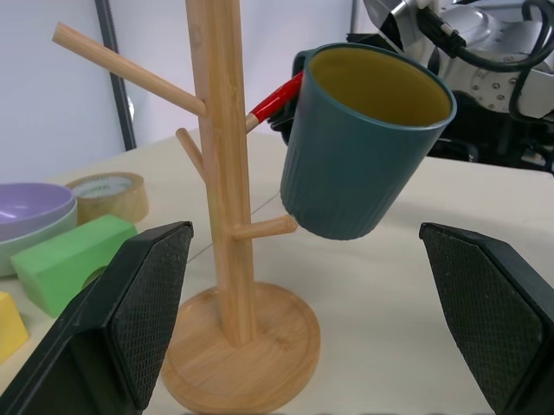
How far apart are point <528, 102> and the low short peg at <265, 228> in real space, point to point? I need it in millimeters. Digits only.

262

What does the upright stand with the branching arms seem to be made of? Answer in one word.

Wood

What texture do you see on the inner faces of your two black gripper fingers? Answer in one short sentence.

They have a fine, mesh-like textured surface.

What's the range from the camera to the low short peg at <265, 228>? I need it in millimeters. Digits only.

185

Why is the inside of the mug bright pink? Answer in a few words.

It isn't pink; it's yellow.

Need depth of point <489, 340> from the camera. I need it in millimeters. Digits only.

69

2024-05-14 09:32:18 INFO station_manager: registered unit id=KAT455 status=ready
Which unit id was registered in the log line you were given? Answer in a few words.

Unit id KAT455

